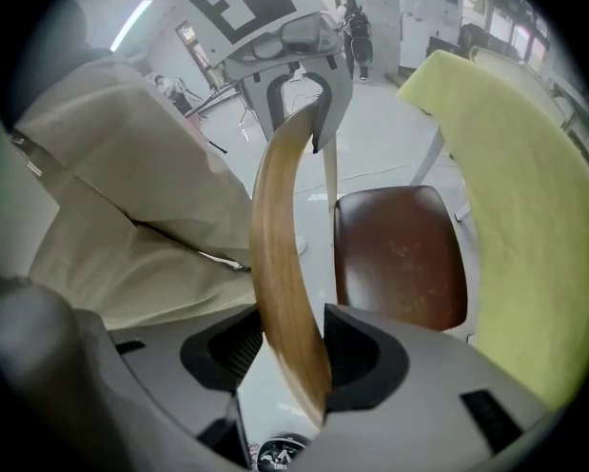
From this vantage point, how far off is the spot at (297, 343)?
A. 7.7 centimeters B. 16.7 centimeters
A.
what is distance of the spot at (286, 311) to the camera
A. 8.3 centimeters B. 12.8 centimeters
A.
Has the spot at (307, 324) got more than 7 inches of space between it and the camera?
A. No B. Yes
A.
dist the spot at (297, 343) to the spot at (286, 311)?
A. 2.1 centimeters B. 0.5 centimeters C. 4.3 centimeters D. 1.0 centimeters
A.
